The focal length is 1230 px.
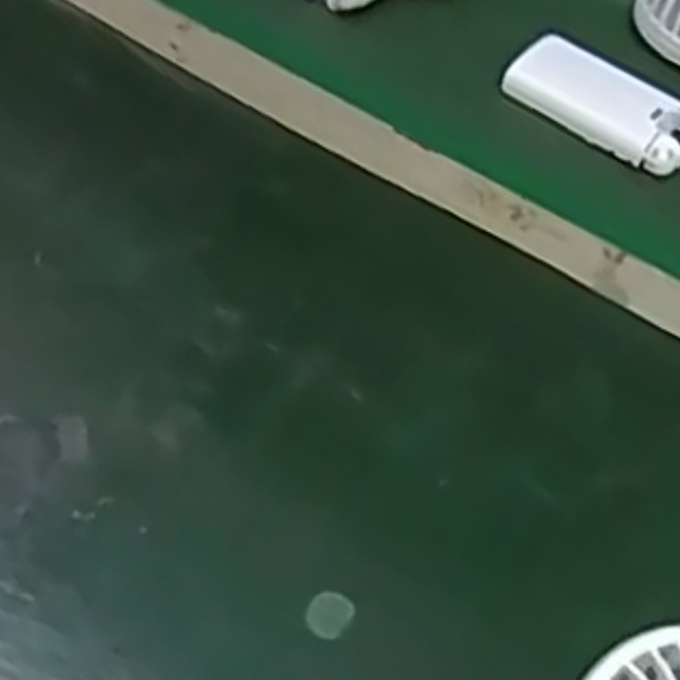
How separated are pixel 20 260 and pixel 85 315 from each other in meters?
0.040

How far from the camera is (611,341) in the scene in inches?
19.14

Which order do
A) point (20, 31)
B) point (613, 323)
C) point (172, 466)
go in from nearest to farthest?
point (172, 466) < point (613, 323) < point (20, 31)

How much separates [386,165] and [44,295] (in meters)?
0.161

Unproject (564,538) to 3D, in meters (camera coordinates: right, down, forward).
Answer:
(0.080, 0.071, 0.438)

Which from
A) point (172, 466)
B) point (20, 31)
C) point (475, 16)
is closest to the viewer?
point (172, 466)

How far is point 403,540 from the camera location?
1.417 ft

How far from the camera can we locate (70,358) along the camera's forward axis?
0.474 meters

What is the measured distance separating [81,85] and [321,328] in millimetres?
160

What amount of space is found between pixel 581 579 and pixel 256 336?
0.155 meters

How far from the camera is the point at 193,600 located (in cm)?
41.6

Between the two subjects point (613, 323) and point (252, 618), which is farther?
point (613, 323)

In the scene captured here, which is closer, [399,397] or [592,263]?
[399,397]

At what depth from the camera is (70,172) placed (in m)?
0.527

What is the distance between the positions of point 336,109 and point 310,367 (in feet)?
0.502

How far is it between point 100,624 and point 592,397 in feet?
0.654

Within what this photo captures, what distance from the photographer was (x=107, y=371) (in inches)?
18.53

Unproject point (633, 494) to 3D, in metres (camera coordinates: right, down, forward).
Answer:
(0.107, 0.057, 0.447)

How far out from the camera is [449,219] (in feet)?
1.721

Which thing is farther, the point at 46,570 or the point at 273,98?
the point at 273,98

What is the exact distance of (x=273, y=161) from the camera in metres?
0.540

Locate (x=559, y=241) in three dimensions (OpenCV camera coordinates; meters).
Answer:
(0.095, -0.042, 0.527)

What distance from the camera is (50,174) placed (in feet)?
1.725
